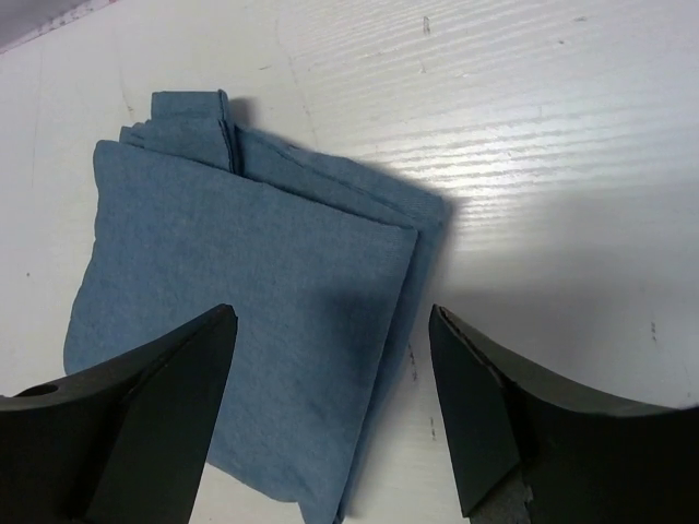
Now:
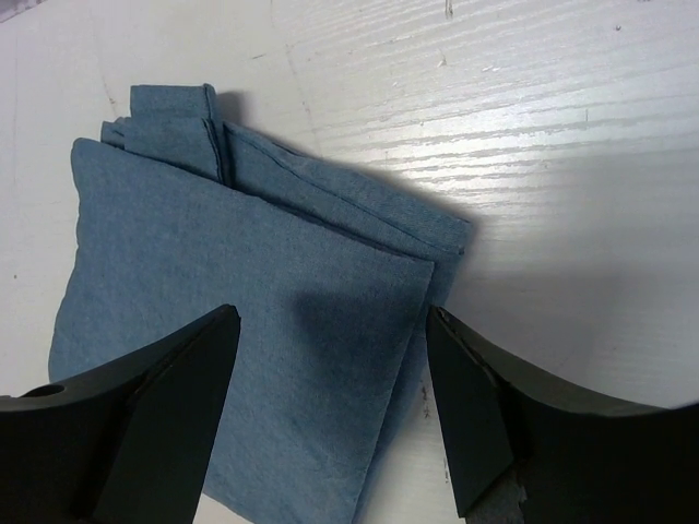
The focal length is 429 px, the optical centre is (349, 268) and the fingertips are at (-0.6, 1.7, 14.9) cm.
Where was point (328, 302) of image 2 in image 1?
[328, 270]
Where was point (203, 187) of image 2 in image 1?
[218, 176]
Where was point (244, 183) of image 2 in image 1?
[252, 175]
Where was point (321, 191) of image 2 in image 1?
[321, 177]
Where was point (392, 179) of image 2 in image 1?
[381, 168]
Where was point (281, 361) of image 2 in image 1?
[285, 328]
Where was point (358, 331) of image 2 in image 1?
[354, 293]
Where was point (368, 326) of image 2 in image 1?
[362, 288]
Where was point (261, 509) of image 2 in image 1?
[265, 475]
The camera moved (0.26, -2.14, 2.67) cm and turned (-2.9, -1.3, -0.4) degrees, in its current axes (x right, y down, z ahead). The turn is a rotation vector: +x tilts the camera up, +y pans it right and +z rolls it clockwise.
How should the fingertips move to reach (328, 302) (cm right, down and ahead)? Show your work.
In image 1: (328, 270)
Lens distortion: small
Corrected for the turn = (328, 270) rotated by (2.9, 1.3, 0.4) degrees = (338, 248)
Disparity in y = 248 - 302 = -54 px
Pixels from centre = 248 - 268 = -20 px
Depth = (focal length * move down - pixels from centre * move ahead) / disparity = (429 * (-2.14) - (-20) * 2.67) / (-54) = (-918.06 - (-53.4)) / (-54) = -864.66 / (-54) = 16.0 cm
Right of the camera = (x - centre x) * depth / focal length = (328 - 349) * 16.0 / 429 = -0.8 cm
Down from the camera = (y - centre y) * depth / focal length = (302 - 268) * 16.0 / 429 = 1.3 cm
From the fingertips = (right, down, depth) - fingertips = (-0.8, 1.3, 16.0) - (-0.6, 1.7, 14.9) = (-0.2, -0.4, 1.1) cm
Between the fingers? maybe
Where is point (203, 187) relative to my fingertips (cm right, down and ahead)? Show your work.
In image 1: (218, 176)
Lens distortion: small
Corrected for the turn = (218, 176) rotated by (2.9, 1.3, 0.4) degrees = (228, 153)
Disparity in y = 153 - 187 = -34 px
Pixels from centre = 153 - 268 = -115 px
Depth = (focal length * move down - pixels from centre * move ahead) / disparity = (429 * (-2.14) - (-115) * 2.67) / (-34) = (-918.06 - (-307.05)) / (-34) = -611.01 / (-34) = 18.0 cm
Right of the camera = (x - centre x) * depth / focal length = (203 - 349) * 18.0 / 429 = -6.1 cm
Down from the camera = (y - centre y) * depth / focal length = (187 - 268) * 18.0 / 429 = -3.4 cm
From the fingertips = (right, down, depth) - fingertips = (-6.1, -3.4, 18.0) - (-0.6, 1.7, 14.9) = (-5.5, -5.1, 3.1) cm
Between the fingers? no
